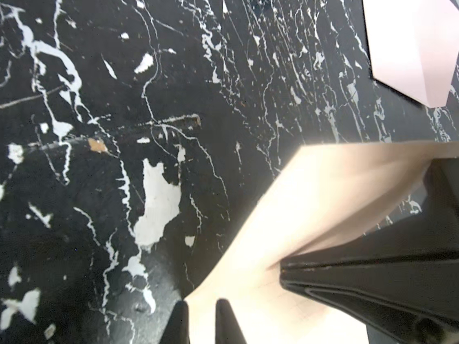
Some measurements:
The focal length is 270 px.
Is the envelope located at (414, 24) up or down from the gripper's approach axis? up
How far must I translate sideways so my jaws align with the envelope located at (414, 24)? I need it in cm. 27.7 to the right
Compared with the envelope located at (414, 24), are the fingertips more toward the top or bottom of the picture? Bottom.
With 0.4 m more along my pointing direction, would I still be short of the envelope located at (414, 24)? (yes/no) No.
